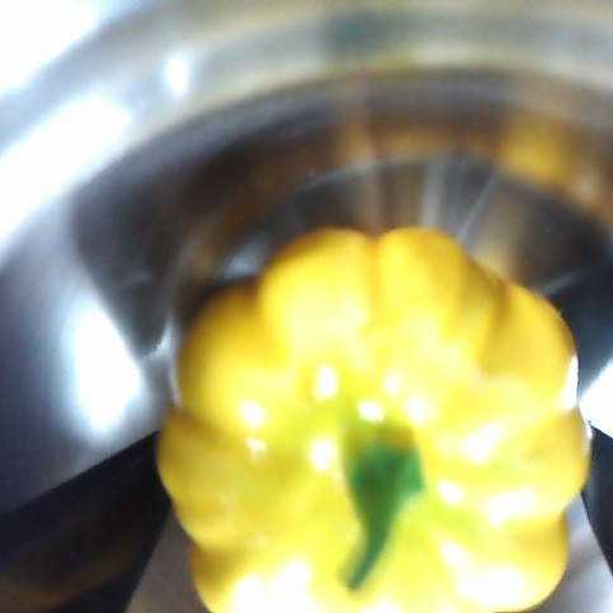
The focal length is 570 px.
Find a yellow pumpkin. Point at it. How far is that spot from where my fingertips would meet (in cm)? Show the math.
Where the fingertips would meet: at (381, 442), depth ≈ 12.3 cm
Yellow pumpkin: at (379, 383), depth ≈ 8.5 cm
Forward = object depth - fingertip depth = 8.5 - 12.3 = -3.8 cm
Right of the fingertips ≈ -0.1 cm
Down from the fingertips ≈ -1.8 cm
Total distance = √(forward² + right² + down²) = √((-3.8)² + (-0.1)² + (-1.8)²) = 4.2 cm
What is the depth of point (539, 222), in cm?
14.5
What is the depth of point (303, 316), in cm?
8.5
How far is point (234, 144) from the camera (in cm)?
14.0
